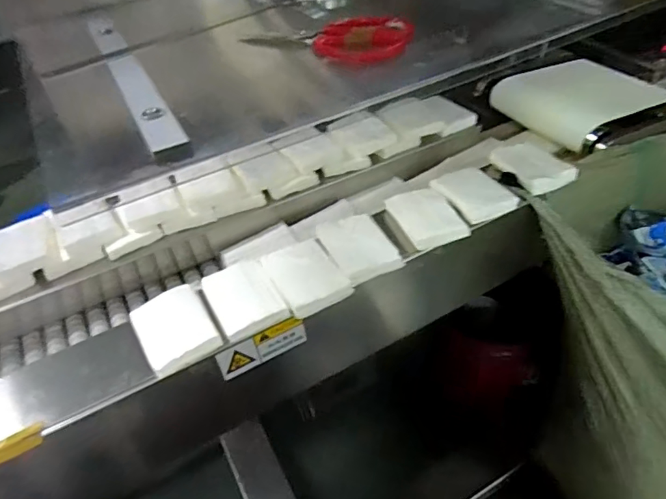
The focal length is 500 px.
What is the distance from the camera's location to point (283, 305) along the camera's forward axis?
55.0 centimetres

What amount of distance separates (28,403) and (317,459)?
2.929 feet

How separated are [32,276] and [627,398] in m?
0.887

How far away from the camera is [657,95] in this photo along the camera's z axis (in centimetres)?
83.7

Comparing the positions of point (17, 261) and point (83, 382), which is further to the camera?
point (17, 261)

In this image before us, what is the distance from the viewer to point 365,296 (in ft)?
4.711

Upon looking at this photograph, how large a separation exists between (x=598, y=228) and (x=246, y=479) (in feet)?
3.158

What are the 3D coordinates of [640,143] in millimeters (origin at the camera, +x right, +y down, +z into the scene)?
(454, -156, 725)

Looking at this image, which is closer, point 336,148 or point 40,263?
point 40,263

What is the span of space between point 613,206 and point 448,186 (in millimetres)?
305

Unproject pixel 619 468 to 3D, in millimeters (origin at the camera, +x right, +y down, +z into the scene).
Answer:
(523, 399, 904)

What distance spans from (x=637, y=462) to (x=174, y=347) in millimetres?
827

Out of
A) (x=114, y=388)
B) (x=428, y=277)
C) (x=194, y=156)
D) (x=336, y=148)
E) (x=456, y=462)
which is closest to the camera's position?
(x=194, y=156)

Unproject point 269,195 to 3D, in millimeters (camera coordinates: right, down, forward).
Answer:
(-92, -78, 724)

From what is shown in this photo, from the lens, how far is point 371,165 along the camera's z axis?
0.759 m

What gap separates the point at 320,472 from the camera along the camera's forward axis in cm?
128.5

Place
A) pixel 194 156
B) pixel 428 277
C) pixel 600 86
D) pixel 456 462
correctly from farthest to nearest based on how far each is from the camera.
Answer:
pixel 428 277 > pixel 456 462 > pixel 600 86 > pixel 194 156

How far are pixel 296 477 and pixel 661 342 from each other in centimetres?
91.6

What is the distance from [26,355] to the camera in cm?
64.7

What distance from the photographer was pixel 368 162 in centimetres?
76.0

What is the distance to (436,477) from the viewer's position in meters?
1.275

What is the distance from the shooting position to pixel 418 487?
50.33 inches
